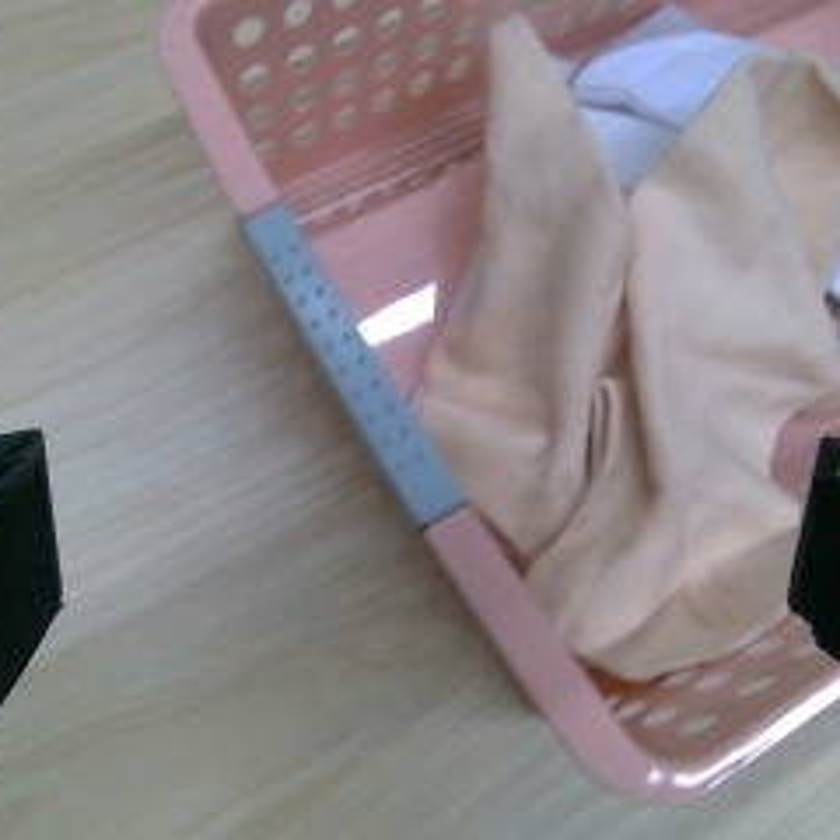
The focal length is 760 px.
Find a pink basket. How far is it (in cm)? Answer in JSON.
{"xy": [330, 85], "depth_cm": 23.6}
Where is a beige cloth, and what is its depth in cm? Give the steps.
Location: (645, 341)
Edge pixels: (595, 662), (702, 113)
Span in the image = √((702 − 595)² + (662 − 113)²) = 559 px
True span ≈ 15.0 cm
Distance = focal length × true span / span in the image = 760 × 15.0 / 559 = 20.4 cm
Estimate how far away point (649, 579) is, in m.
0.212
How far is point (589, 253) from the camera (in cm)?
20.9
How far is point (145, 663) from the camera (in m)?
0.218
